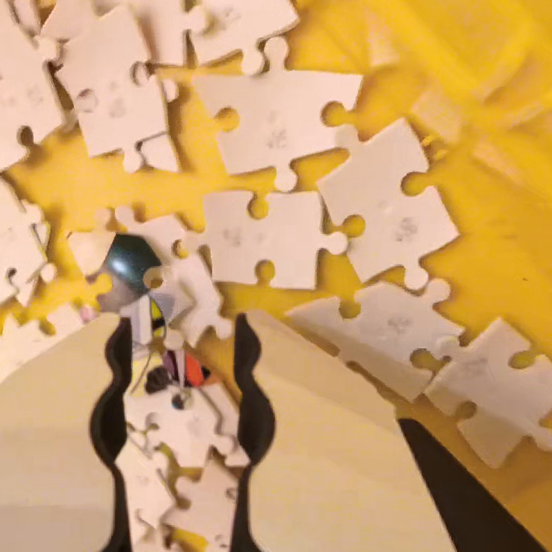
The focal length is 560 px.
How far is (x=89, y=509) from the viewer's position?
69 millimetres

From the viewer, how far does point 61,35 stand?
0.149 m

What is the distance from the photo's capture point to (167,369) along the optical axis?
156 mm

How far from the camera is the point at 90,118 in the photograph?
0.150 meters

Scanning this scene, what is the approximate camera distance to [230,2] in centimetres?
14.3

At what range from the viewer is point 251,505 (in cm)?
7.4

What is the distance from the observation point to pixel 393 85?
13.8 centimetres

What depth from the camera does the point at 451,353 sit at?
0.482ft

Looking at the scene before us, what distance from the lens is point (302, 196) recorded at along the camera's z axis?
147 millimetres
